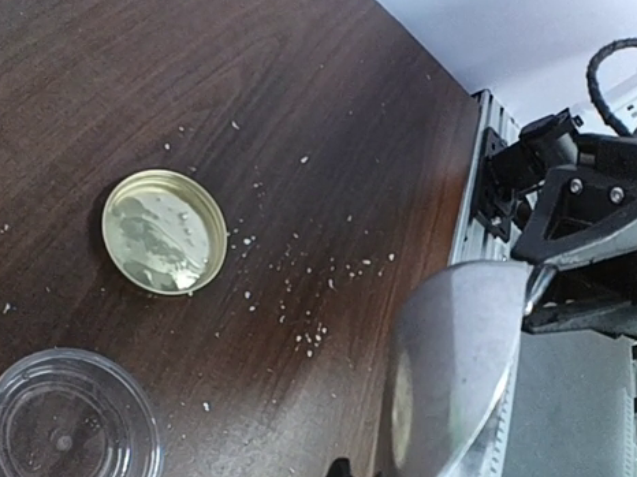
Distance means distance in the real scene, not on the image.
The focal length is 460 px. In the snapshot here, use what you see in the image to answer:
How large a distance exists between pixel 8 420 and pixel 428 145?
492 mm

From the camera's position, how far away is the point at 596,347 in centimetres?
61.0

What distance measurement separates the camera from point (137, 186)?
0.289 metres

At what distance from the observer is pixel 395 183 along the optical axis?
0.460m

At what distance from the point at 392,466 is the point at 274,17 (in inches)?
18.73

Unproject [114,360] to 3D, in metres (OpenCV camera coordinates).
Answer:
(-0.119, 0.069, 0.244)

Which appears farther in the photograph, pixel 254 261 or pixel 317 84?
pixel 317 84

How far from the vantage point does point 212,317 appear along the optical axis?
29.1 cm

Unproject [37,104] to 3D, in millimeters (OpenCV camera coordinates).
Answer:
(-194, -90, 268)

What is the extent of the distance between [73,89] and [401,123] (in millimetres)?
353

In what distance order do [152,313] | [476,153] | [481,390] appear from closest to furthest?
[481,390]
[152,313]
[476,153]

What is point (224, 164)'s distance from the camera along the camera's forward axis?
34.5 cm

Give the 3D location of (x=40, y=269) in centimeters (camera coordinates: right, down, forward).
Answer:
(-16.2, 1.8, 23.6)

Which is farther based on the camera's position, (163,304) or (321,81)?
(321,81)

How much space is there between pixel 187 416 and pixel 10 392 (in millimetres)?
105

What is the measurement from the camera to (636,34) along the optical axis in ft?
1.821

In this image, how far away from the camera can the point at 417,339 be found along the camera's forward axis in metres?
0.098

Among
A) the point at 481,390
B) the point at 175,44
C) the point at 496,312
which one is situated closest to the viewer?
the point at 481,390

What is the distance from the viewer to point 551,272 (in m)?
0.150

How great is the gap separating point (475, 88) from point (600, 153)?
23.13 inches

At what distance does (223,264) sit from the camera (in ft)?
1.024

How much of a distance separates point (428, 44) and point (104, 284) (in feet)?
2.061

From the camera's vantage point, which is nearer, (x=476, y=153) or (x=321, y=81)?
(x=321, y=81)
